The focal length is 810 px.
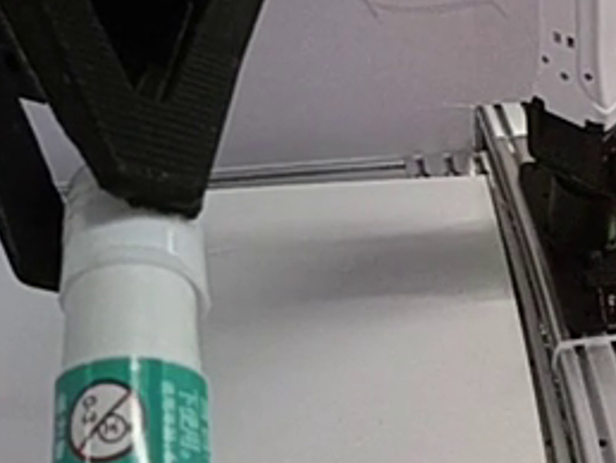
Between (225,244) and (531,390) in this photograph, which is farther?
(225,244)

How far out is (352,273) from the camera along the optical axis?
677 millimetres

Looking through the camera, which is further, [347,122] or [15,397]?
[347,122]

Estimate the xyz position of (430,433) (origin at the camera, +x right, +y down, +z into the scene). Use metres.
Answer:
(0.088, 0.138, 0.552)

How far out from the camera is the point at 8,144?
128mm

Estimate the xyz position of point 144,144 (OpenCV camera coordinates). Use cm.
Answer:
(-2.2, -1.2, 11.0)

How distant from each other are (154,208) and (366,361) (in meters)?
0.509

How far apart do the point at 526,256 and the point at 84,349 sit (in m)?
0.617

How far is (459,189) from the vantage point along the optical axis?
75.2cm

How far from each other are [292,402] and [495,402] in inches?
5.79

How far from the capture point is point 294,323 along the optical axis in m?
0.641

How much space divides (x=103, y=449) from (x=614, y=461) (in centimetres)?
49.9

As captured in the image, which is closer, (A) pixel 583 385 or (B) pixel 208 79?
(B) pixel 208 79

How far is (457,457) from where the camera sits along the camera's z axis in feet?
1.754

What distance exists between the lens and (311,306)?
2.147 feet

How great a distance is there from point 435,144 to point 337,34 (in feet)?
0.528

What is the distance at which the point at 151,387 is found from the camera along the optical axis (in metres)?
0.092

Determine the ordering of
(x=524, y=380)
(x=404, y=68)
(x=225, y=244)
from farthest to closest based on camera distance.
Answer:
(x=404, y=68)
(x=225, y=244)
(x=524, y=380)

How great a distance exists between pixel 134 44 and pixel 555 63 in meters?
0.439

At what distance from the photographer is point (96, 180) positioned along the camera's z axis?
10.6 cm

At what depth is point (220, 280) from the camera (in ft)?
2.241

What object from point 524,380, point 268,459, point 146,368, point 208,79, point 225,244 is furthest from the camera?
point 225,244

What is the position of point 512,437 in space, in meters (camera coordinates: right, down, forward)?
(0.145, 0.140, 0.543)
